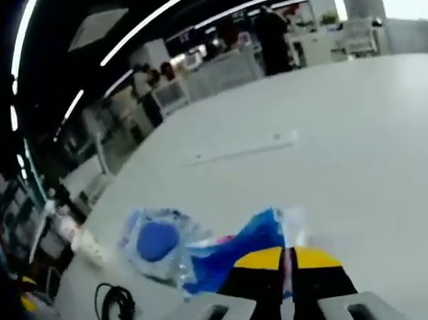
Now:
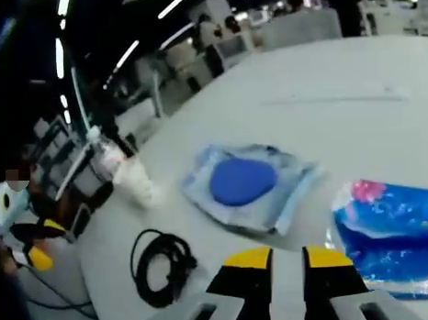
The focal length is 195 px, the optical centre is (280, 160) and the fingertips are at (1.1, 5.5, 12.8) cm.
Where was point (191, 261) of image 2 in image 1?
[132, 304]
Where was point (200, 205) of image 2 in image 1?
[133, 262]
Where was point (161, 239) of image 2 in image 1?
[112, 291]
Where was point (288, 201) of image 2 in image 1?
[184, 255]
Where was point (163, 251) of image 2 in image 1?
[115, 299]
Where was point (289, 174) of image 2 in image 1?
[185, 234]
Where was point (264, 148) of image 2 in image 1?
[172, 213]
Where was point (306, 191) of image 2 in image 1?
[193, 246]
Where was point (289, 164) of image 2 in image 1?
[185, 225]
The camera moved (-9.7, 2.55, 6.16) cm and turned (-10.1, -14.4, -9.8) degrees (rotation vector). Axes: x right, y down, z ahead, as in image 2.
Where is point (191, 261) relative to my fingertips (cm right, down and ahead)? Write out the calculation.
Same point in image 1: (132, 304)
Lens distortion: too large to triangulate
Estimated depth: about 17.6 cm
Right of the camera: about -9.8 cm
Down from the camera: about 11.1 cm
Offset = (right, down, depth) - fingertips = (-9.8, 11.1, 17.6) - (1.1, 5.5, 12.8) = (-10.9, 5.6, 4.8) cm
Between the fingers? no
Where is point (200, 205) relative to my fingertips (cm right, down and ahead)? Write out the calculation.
Same point in image 1: (133, 262)
Lens distortion: too large to triangulate
Estimated depth: about 24.1 cm
Right of the camera: about -10.7 cm
Down from the camera: about 6.1 cm
Offset = (right, down, depth) - fingertips = (-10.7, 6.1, 24.1) - (1.1, 5.5, 12.8) = (-11.8, 0.6, 11.3) cm
Between the fingers? no
